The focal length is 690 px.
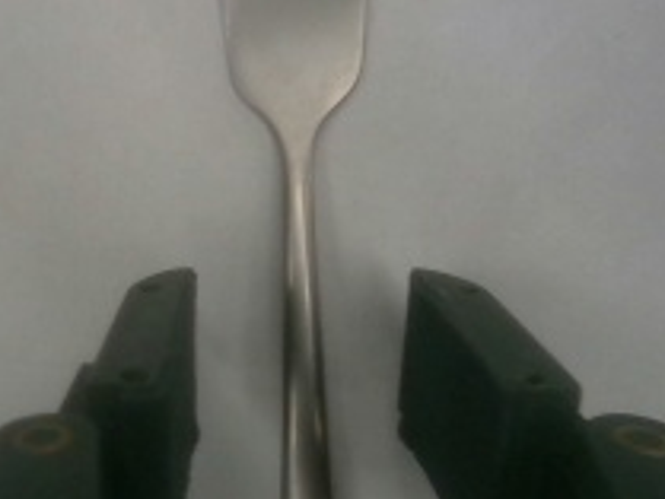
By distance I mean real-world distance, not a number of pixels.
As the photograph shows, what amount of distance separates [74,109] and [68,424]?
0.068 metres

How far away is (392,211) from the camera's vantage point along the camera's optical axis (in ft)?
0.393

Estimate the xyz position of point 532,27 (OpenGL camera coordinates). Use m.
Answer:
(0.032, 0.036, -0.120)

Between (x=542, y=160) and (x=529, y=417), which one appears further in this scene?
(x=542, y=160)

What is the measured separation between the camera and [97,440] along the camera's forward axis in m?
0.066

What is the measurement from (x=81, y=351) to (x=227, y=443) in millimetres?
31

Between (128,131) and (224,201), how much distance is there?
21 millimetres

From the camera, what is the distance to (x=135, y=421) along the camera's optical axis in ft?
0.225

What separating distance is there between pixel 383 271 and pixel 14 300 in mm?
65

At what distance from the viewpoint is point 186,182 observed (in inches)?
4.66

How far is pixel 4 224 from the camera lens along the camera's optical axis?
11.6 cm

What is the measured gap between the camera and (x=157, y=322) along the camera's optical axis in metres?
0.082

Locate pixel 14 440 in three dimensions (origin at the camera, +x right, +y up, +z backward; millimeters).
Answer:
(-32, -19, -65)

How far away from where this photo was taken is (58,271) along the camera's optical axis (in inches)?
4.60

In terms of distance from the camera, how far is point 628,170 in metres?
0.121

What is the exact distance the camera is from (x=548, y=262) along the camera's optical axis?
12.1cm

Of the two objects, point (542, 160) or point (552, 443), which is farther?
point (542, 160)

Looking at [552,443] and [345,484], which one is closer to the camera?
[552,443]

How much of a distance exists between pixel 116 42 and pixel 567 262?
85mm

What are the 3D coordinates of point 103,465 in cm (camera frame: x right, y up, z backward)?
(-2.3, -2.2, -6.7)

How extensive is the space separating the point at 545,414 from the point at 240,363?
0.060m
